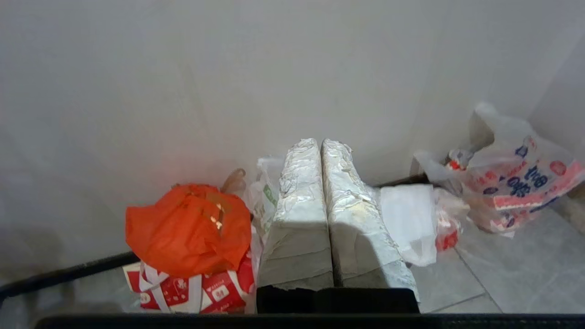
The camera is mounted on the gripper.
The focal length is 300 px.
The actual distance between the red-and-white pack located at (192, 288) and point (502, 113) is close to 94 cm.
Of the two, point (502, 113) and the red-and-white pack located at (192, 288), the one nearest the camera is the red-and-white pack located at (192, 288).
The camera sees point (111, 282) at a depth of 80 cm.
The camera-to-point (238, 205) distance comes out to 66 cm.
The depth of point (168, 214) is 58 cm.
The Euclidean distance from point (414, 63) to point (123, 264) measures 92 cm.
